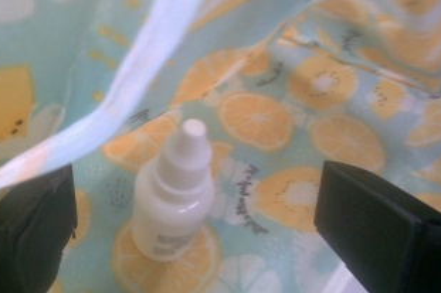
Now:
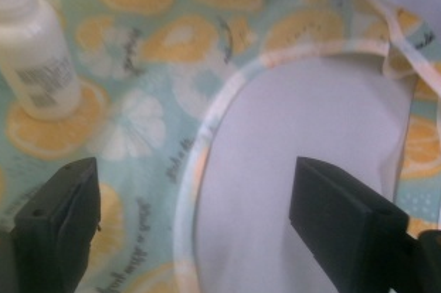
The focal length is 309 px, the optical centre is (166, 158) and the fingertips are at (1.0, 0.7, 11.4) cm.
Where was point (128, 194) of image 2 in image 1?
out of view
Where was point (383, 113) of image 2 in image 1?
out of view
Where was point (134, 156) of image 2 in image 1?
out of view
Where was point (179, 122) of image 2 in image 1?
out of view
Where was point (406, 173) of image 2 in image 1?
out of view
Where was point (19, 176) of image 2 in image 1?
out of view
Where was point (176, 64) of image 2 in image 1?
[300, 234]
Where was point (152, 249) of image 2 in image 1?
out of view
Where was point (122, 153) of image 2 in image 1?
out of view
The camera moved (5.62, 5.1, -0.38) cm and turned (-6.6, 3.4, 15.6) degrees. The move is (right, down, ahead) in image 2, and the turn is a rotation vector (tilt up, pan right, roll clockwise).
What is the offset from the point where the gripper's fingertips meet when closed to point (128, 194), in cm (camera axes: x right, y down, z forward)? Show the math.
Match in image 1: out of view, so can't triangulate
Depth: about 12.8 cm
Right of the camera = (x - centre x) * depth / focal length = (128 - 166) * 12.8 / 309 = -1.6 cm
Down from the camera = (y - centre y) * depth / focal length = (194 - 158) * 12.8 / 309 = 1.5 cm
From the fingertips = (right, down, depth) - fingertips = (-1.6, 1.5, 12.8) - (1.0, 0.7, 11.4) = (-2.6, 0.8, 1.4) cm
Would the fingertips close on that exact spot? maybe
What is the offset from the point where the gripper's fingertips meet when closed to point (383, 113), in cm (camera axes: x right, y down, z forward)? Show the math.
Match in image 1: out of view, so can't triangulate
Depth: about 15.9 cm
Right of the camera = (x - centre x) * depth / focal length = (383 - 166) * 15.9 / 309 = 11.2 cm
Down from the camera = (y - centre y) * depth / focal length = (113 - 158) * 15.9 / 309 = -2.3 cm
From the fingertips = (right, down, depth) - fingertips = (11.2, -2.3, 15.9) - (1.0, 0.7, 11.4) = (10.2, -3.0, 4.5) cm
Would the fingertips close on that exact spot? no
